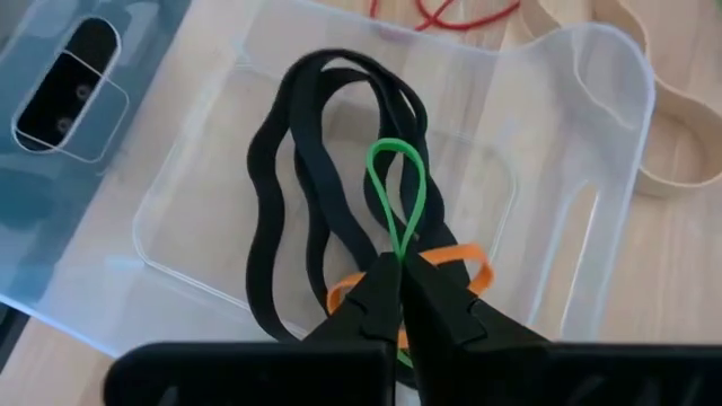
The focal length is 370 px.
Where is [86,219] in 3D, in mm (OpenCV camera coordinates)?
(-143, 7, 188)

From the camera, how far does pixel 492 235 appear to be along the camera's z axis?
0.170m

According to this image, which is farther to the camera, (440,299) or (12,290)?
(12,290)

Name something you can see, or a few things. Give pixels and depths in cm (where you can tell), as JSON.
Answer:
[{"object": "wide black band", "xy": [266, 169]}, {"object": "orange band", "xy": [468, 262]}, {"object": "thin green band", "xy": [394, 193]}, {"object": "bin", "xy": [564, 124], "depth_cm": 18.1}]

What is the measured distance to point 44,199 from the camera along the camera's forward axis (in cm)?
17.7

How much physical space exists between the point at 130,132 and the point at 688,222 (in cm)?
28.2

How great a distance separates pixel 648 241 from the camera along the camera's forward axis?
164mm

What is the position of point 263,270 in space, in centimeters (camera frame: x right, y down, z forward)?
(-4.5, 3.0, 16.6)

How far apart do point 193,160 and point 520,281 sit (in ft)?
0.565

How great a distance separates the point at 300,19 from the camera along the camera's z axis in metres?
0.207

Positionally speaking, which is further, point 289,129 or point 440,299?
point 289,129

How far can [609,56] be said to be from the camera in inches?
7.34

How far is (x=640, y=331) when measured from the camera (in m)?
0.156

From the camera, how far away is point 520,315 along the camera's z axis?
0.528ft

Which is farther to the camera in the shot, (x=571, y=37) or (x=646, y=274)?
(x=571, y=37)

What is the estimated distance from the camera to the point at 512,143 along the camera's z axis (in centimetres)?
18.0

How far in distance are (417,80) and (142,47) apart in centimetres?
15.7

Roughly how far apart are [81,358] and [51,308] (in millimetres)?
30
